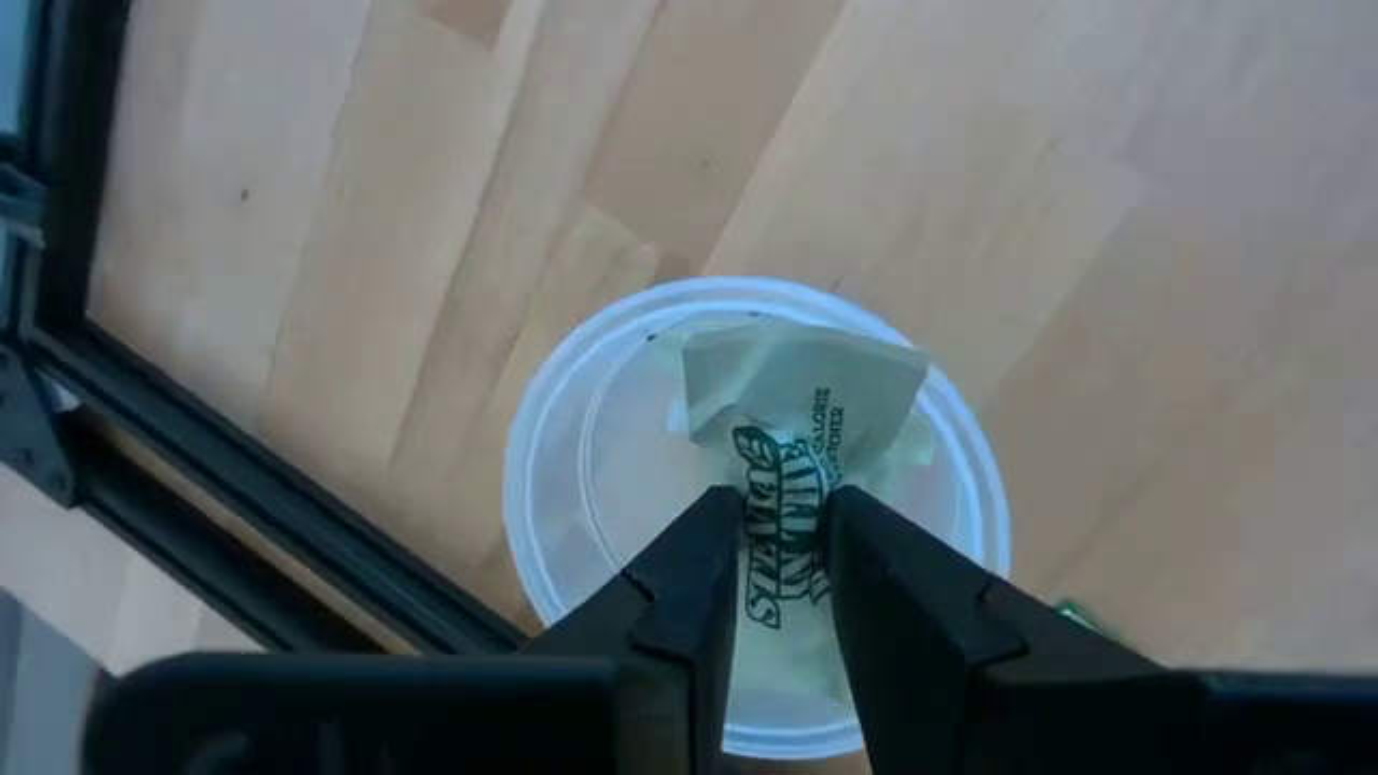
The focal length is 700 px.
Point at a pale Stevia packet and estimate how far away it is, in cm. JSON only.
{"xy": [802, 390], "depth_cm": 10.0}
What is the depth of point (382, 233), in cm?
25.0
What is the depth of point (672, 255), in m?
0.220
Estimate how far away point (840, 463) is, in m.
0.103
